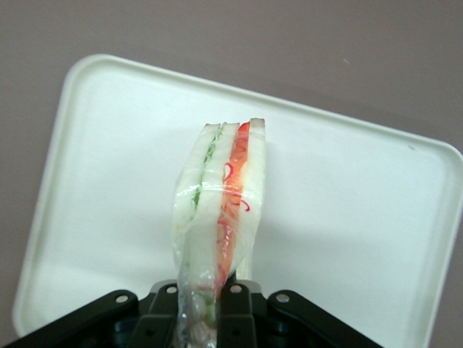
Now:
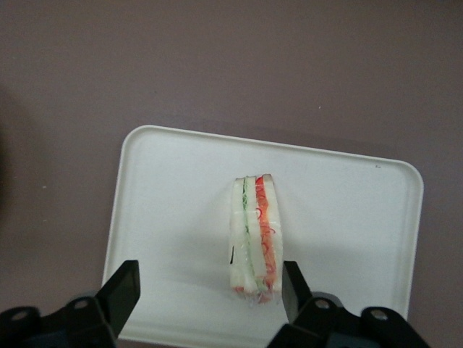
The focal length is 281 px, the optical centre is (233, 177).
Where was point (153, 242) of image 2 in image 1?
[102, 222]
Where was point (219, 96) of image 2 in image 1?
[212, 29]
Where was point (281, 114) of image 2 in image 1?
[295, 63]
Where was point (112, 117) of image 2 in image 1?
[55, 40]
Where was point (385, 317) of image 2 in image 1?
on the gripper
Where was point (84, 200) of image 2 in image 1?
[5, 155]
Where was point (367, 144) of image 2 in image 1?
[402, 117]
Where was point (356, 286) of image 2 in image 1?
[367, 299]
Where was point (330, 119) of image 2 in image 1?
[358, 79]
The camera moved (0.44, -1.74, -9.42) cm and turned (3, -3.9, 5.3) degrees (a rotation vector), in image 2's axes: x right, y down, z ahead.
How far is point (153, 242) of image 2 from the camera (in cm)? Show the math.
Same point in image 1: (102, 222)
Lens distortion: small
Without the rotation = (102, 222) rotated by (-3, 3.9, -5.3) degrees = (129, 247)
Disparity in x = 129 - 153 = -24 px
Pixels from centre = 129 - 233 = -104 px
Depth = (focal length * move right - pixels from centre * move ahead) / disparity = (281 * 0.44 - (-104) * (-9.42)) / (-24) = (123.64 - 979.68) / (-24) = -856.04 / (-24) = 35.7 cm
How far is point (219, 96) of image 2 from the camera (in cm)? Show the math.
Same point in image 1: (212, 29)
Lens distortion: small
Without the rotation = (212, 29) rotated by (-3, 3.9, -5.3) degrees = (219, 49)
Disparity in y = 49 - 96 = -47 px
Pixels from centre = 49 - 177 = -128 px
Depth = (focal length * move down - pixels from centre * move ahead) / disparity = (281 * (-1.74) - (-128) * (-9.42)) / (-47) = (-488.94 - 1205.76) / (-47) = -1694.7 / (-47) = 36.1 cm
